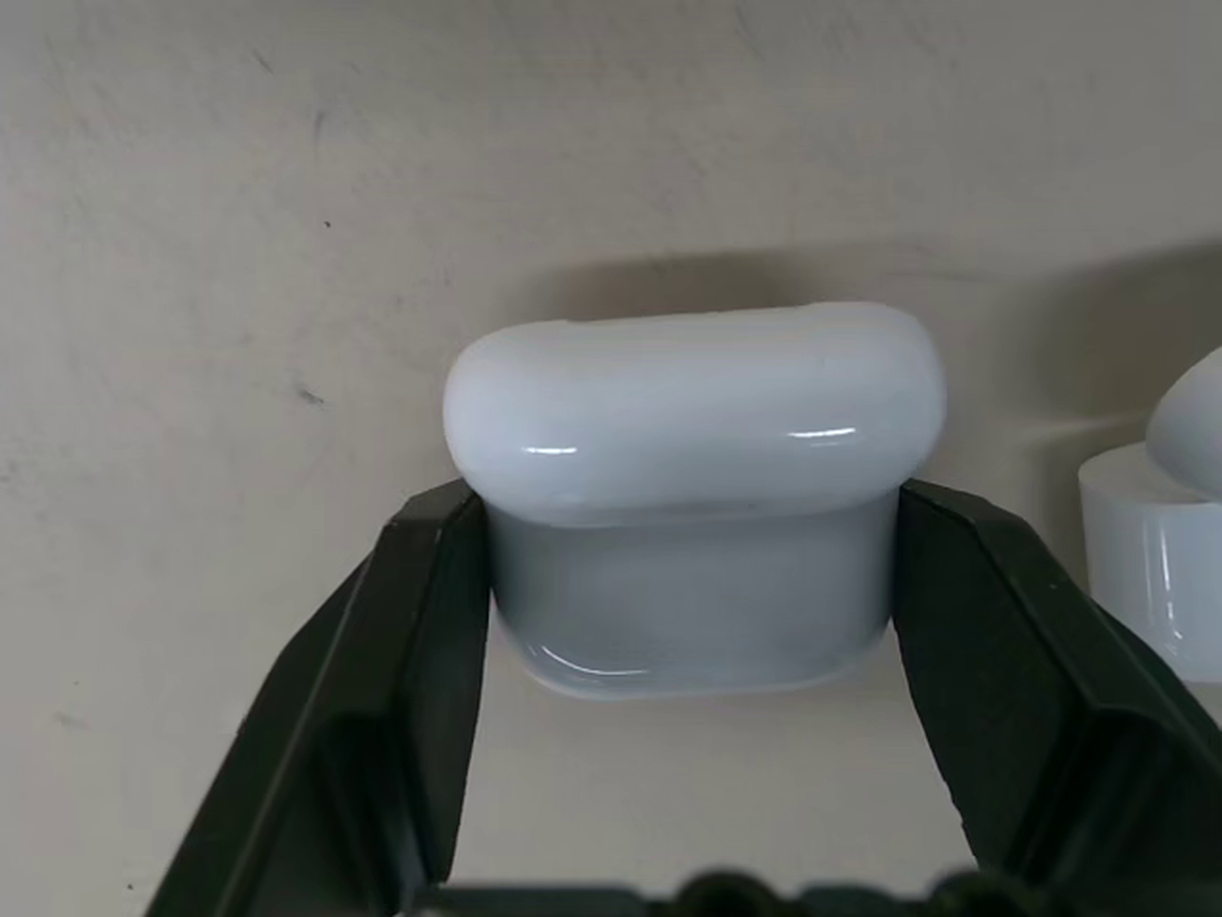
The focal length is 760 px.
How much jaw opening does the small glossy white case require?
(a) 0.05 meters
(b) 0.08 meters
(a) 0.05 meters
